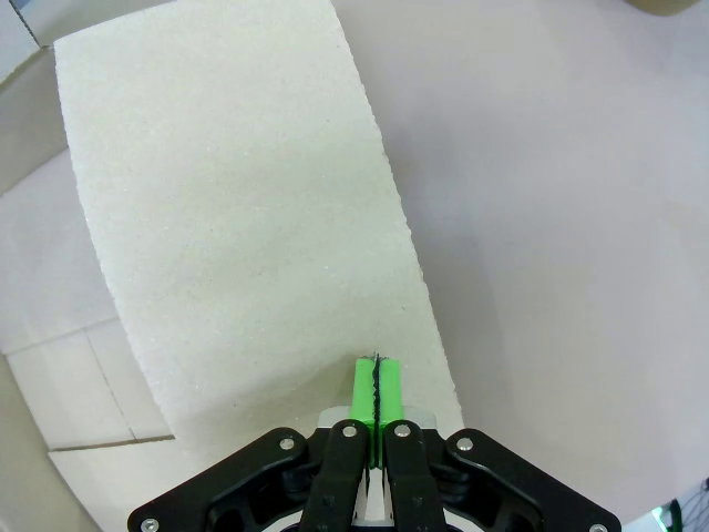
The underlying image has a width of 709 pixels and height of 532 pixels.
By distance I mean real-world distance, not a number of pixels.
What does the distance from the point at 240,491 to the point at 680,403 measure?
32.8 cm

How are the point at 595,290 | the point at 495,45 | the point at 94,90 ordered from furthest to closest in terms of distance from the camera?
the point at 595,290
the point at 495,45
the point at 94,90

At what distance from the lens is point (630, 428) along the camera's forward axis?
0.779 feet

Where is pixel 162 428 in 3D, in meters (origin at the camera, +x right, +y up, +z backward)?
(-0.140, -0.111, -0.254)

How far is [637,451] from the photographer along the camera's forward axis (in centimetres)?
24.1

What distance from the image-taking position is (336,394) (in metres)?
0.154

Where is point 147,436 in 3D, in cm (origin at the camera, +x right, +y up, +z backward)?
(-15.6, -12.1, -25.7)

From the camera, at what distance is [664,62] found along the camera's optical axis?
0.188 metres

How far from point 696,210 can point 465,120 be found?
0.184 meters

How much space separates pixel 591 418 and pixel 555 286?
10.6 cm

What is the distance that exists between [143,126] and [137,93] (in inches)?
0.54

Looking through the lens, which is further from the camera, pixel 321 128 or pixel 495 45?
pixel 495 45

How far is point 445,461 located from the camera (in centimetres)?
9.5

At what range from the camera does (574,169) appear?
209 millimetres

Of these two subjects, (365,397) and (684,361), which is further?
(684,361)

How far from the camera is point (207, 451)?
0.145m

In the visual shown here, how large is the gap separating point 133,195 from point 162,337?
0.053 meters

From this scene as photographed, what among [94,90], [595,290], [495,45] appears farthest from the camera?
[595,290]

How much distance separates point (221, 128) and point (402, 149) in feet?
0.364

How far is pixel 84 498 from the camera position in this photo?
10.92 inches

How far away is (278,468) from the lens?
91 millimetres

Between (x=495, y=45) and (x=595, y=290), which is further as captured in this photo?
(x=595, y=290)

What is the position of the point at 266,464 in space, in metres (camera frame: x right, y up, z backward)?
(-0.022, -0.047, -0.090)
